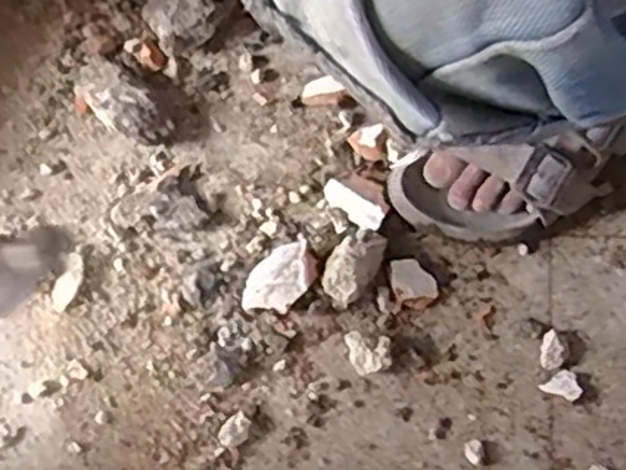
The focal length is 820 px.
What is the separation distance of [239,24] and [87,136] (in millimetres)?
144

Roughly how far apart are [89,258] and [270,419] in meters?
0.18

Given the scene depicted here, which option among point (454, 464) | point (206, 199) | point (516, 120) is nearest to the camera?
point (516, 120)

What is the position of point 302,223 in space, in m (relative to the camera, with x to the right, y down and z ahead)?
(-0.008, -0.009, 0.611)

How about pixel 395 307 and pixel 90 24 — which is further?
pixel 90 24

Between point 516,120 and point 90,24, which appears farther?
point 90,24

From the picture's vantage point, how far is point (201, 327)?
1.960 feet

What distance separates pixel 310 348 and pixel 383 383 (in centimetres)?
5.9

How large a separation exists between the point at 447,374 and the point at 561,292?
104 mm

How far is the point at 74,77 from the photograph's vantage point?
0.65 m

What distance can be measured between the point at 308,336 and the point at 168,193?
14.7 cm

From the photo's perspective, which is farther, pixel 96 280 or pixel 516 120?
pixel 96 280

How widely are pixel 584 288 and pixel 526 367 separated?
0.240 ft

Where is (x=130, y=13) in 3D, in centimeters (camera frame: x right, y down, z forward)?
(-14.2, -17.2, 65.6)

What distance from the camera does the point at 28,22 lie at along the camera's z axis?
2.163ft

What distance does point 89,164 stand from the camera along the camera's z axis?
63.2 cm

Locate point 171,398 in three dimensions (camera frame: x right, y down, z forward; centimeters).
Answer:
(-10.1, 11.6, 58.7)

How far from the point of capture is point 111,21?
653mm

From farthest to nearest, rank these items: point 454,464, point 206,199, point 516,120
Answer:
point 206,199
point 454,464
point 516,120

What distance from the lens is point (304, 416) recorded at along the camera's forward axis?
0.58 m

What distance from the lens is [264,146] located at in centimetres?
63.1

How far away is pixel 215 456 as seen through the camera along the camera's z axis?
57.5 centimetres

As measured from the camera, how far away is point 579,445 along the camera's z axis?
56.6cm
